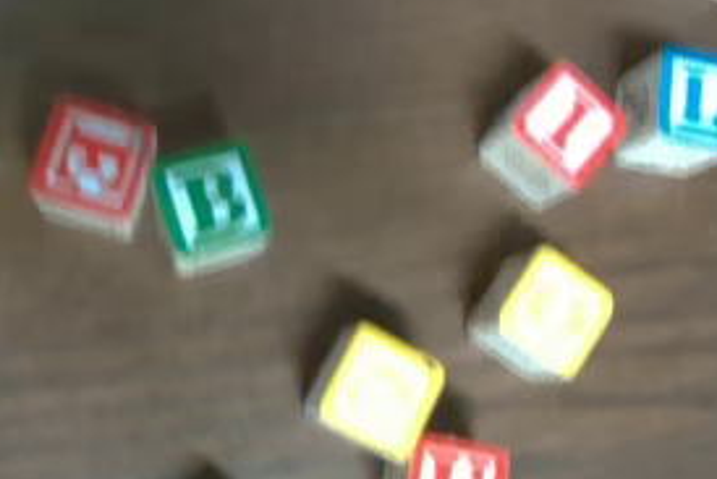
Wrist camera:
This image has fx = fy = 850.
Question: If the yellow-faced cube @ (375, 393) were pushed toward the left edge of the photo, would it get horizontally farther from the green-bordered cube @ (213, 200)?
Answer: no

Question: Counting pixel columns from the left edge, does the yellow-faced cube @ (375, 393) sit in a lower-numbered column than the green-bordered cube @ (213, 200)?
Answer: no

